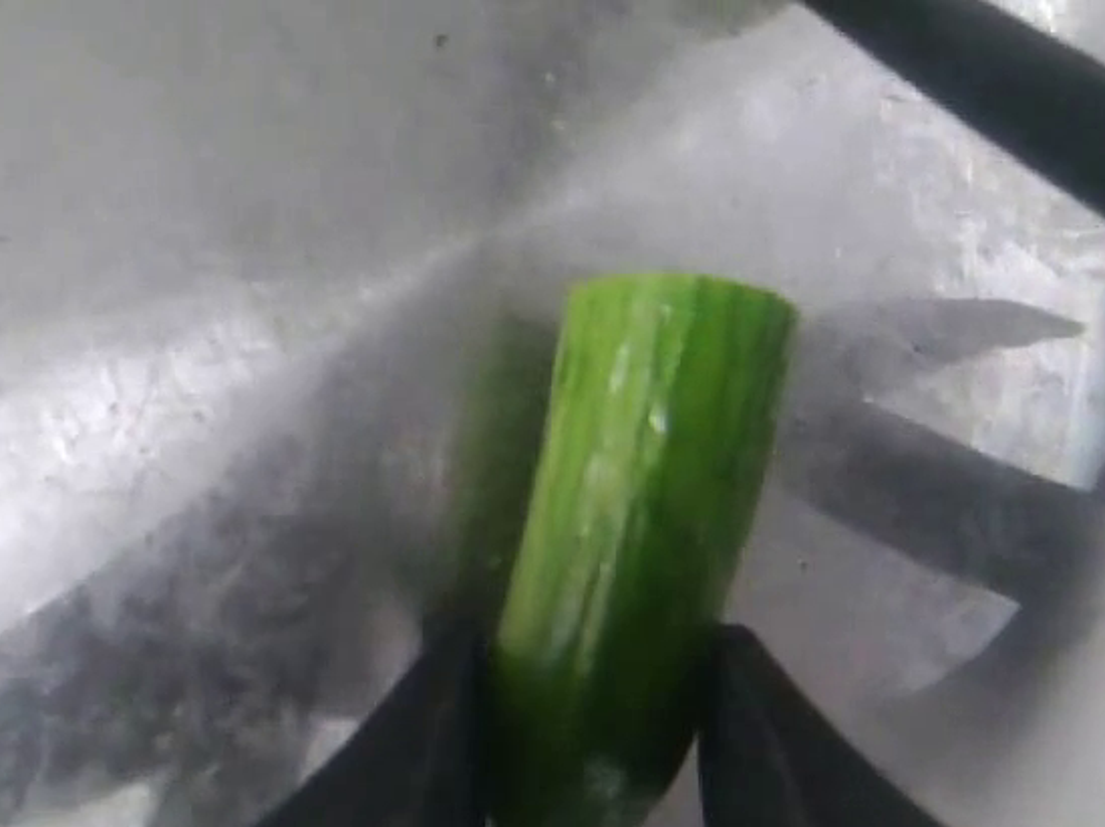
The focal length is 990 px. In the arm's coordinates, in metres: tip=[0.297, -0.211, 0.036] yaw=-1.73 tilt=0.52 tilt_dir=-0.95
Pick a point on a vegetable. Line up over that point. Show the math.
Vegetable: at (635, 564)
Where the gripper would land: (593, 702)
Error right in the picture ≈ -0.005 m (as if seen from straight overhead; perspective puts the point's pixel right of the landing spot)
Error up in the picture ≈ 0.018 m
Picture right, in the arm's axes = (cos(yaw), sin(yaw)) = (cos(-1.73), sin(-1.73)) = (-0.159, -0.987)
Picture up, in the arm's axes = (-sin(yaw), cos(yaw)) = (0.987, -0.159)
Move = error right × picture right + error up × picture up = -0.005 × (-0.159, -0.987) + 0.018 × (0.987, -0.159) = (0.019, 0.002) m
New position = tip + move = (0.297, -0.211) + (0.019, 0.002) = (0.316, -0.209) m
Distance to move = √(0.019² + 0.002²) = 0.019 m
Lined up before moving (within 0.02 m)? 0.019 < 0.02, so yes
